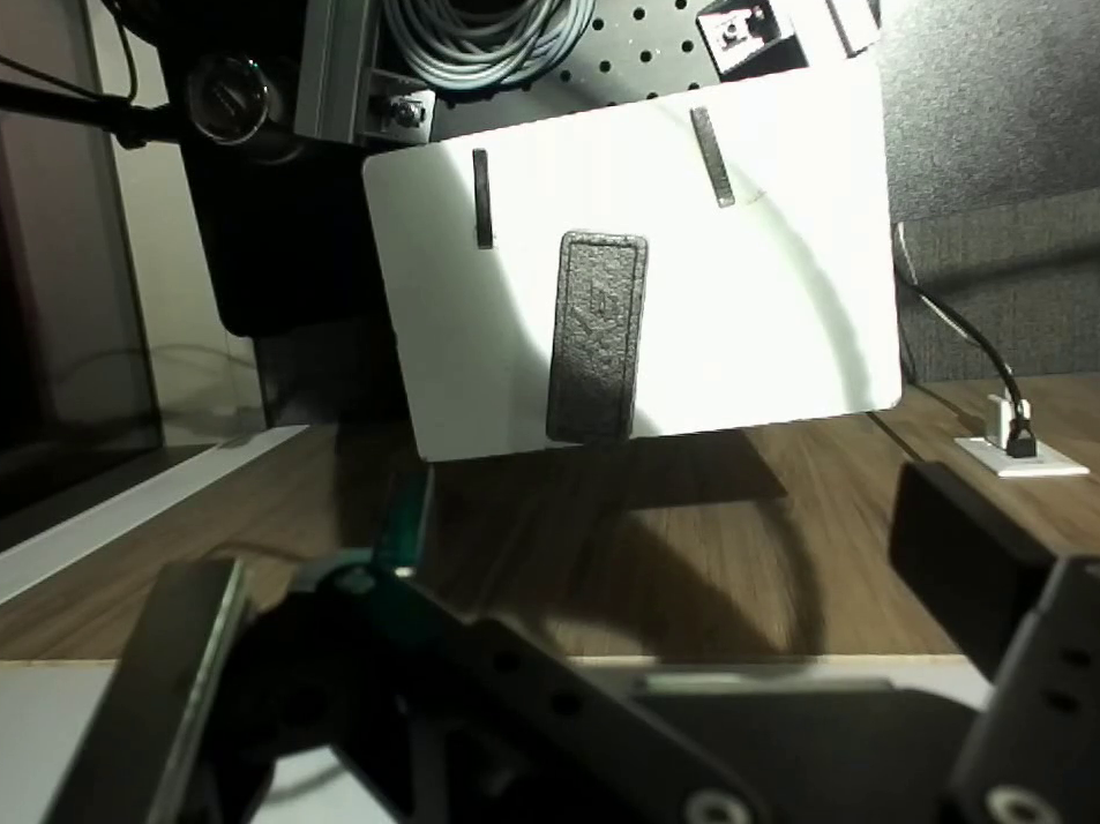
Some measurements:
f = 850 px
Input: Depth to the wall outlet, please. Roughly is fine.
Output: I'd say 0.92 m.
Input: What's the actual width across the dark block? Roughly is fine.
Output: Looks like 0.05 m.
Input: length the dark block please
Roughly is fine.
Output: Maybe 0.13 m.
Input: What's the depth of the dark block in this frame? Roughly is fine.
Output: Estimated at 0.51 m.
